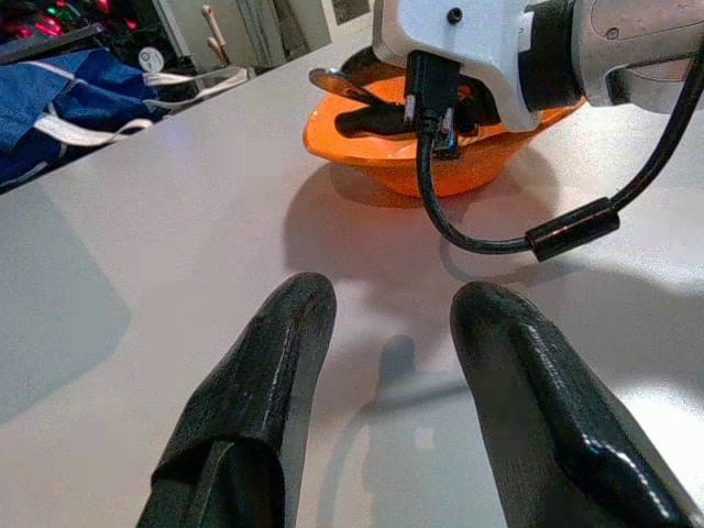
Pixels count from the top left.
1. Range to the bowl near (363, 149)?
336 millimeters
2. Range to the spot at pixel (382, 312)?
236 millimeters
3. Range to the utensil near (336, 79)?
233 millimeters
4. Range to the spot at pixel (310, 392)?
85 millimeters
